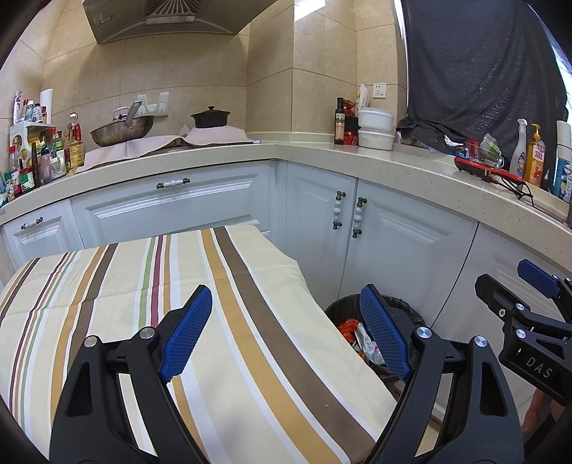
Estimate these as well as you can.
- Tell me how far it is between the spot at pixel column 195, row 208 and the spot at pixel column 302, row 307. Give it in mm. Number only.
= 594
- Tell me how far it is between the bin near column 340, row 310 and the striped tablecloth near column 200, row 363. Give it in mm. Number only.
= 420
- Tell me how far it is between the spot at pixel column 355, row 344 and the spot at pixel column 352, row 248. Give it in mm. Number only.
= 280
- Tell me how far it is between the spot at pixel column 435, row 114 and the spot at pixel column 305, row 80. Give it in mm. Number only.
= 643
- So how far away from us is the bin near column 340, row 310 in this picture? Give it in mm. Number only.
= 542
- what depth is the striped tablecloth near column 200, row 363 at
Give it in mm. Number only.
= 199
